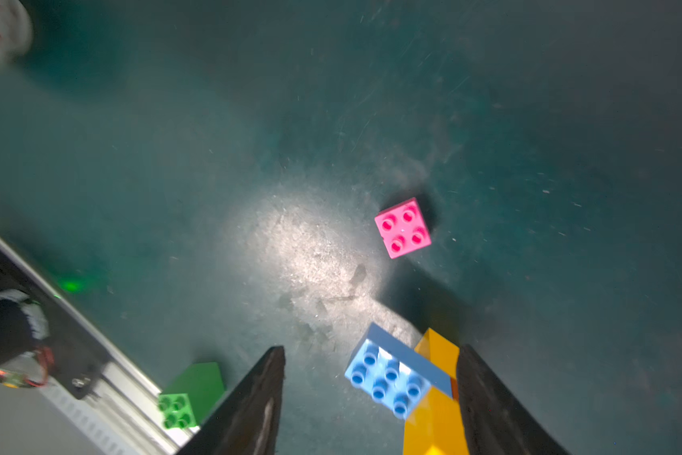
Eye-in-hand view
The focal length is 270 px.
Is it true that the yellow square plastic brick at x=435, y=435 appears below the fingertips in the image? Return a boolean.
True.
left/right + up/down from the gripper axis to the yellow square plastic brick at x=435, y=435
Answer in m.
Right by 0.041 m / down by 0.089 m.
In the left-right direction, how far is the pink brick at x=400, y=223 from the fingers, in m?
Right by 0.027 m.
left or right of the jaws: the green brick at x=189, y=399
Left.
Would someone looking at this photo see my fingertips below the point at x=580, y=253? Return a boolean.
True.
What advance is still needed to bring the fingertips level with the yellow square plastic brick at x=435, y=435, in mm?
~22 mm.
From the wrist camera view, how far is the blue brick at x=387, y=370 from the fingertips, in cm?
~8.8 cm.
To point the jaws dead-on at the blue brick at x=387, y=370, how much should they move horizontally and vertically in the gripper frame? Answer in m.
Right by 0.015 m / down by 0.072 m.
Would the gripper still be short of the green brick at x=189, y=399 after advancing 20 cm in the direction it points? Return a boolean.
False
